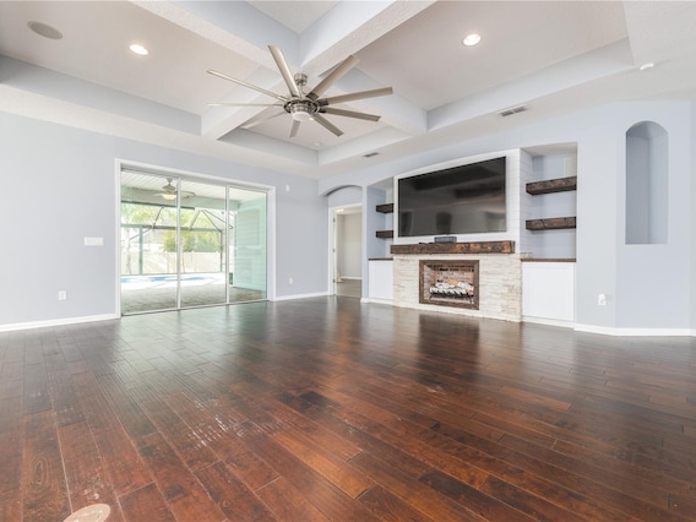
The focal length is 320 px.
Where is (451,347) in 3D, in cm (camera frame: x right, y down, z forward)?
(109, 91, 341)

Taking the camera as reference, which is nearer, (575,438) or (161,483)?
(161,483)

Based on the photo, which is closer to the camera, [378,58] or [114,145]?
[378,58]

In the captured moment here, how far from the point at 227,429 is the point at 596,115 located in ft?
17.5

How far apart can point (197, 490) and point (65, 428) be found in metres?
1.10

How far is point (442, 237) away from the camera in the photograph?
555cm

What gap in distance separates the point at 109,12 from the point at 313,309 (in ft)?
15.0

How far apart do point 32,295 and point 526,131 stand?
289 inches

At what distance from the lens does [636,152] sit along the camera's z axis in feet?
14.4

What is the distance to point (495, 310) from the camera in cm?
497

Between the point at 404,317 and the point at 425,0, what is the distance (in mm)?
3902

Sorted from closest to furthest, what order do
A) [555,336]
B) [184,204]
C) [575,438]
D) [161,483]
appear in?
[161,483], [575,438], [555,336], [184,204]

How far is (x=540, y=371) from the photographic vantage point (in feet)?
8.77

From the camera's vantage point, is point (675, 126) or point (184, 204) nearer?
point (675, 126)

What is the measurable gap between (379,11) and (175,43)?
7.30 ft

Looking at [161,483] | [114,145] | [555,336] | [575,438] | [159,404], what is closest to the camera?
[161,483]

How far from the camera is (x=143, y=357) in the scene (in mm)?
3115

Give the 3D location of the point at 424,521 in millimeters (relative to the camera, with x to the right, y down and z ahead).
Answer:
(277, 940, 1169)

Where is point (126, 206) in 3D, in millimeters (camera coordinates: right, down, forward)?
(-3674, -908, 5411)

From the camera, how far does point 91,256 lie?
4948 millimetres

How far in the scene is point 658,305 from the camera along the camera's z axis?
3.91 m

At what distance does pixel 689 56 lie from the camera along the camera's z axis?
120 inches

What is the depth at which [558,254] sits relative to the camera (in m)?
4.90
